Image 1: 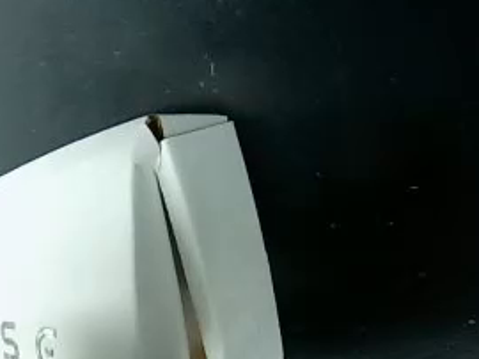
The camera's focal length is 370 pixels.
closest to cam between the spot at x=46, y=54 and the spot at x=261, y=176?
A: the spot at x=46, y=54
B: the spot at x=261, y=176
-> B: the spot at x=261, y=176
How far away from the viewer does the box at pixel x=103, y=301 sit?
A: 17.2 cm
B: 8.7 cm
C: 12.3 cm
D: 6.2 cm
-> B: 8.7 cm
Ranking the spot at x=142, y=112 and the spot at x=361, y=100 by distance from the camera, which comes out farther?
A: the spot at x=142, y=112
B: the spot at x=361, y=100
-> A: the spot at x=142, y=112
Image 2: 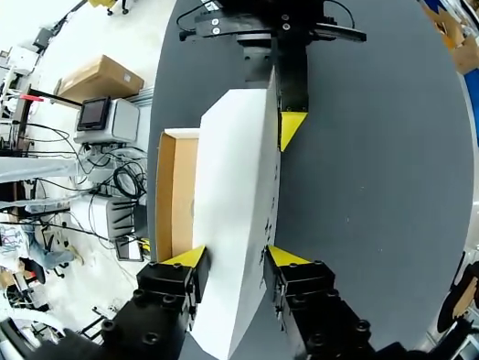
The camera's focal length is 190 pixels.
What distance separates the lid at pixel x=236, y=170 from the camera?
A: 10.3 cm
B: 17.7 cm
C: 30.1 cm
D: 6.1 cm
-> A: 10.3 cm
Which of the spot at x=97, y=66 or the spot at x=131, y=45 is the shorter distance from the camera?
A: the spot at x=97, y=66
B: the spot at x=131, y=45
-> A: the spot at x=97, y=66
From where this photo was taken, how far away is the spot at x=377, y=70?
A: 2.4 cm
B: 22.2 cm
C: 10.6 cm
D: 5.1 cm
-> B: 22.2 cm
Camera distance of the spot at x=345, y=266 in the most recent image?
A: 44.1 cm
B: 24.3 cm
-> B: 24.3 cm
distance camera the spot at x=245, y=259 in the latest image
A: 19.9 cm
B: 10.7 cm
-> B: 10.7 cm
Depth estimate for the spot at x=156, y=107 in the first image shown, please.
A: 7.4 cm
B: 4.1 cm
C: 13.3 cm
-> C: 13.3 cm
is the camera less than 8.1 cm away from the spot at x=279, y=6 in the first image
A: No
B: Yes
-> A: No
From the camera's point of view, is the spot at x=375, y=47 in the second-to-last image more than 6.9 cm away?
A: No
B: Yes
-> B: Yes
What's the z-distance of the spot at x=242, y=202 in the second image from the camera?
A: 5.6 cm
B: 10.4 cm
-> B: 10.4 cm
